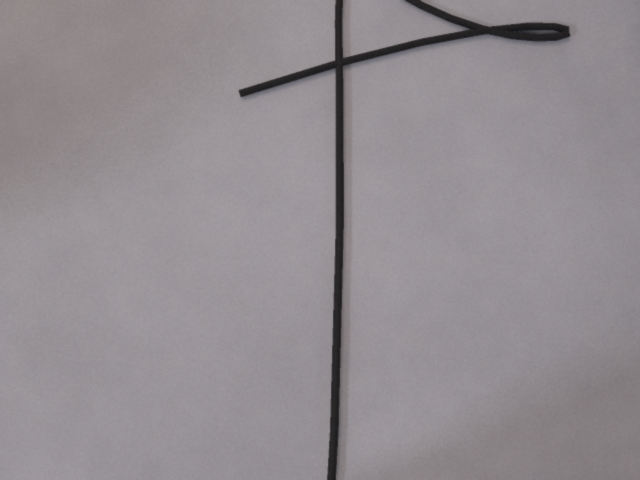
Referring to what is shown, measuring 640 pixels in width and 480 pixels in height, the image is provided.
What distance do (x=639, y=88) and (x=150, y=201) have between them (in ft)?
0.648

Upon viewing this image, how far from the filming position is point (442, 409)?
28.6 cm

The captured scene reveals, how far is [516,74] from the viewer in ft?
1.054

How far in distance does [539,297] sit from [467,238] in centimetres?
3.4

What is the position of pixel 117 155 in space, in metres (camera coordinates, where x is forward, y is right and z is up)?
(0.306, -0.077, 0.032)

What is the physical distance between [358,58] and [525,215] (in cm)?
8.9

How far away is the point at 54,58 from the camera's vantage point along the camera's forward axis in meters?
0.315

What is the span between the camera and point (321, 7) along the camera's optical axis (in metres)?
0.326

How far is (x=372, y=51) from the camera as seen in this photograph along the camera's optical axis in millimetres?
318

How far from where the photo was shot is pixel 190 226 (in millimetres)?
300

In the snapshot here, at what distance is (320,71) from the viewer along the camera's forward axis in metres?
0.316

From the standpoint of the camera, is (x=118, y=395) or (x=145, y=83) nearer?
(x=118, y=395)

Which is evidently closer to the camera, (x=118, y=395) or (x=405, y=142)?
(x=118, y=395)

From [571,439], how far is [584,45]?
156 mm

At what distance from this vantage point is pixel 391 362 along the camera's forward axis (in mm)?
290

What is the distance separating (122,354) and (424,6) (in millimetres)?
179

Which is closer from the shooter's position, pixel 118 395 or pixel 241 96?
pixel 118 395

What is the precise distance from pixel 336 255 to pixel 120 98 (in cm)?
10.4

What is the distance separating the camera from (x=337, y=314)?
290 mm

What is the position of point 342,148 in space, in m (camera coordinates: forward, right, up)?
(0.307, 0.009, 0.035)

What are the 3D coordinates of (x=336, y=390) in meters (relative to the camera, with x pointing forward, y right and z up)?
(0.283, 0.006, -0.053)
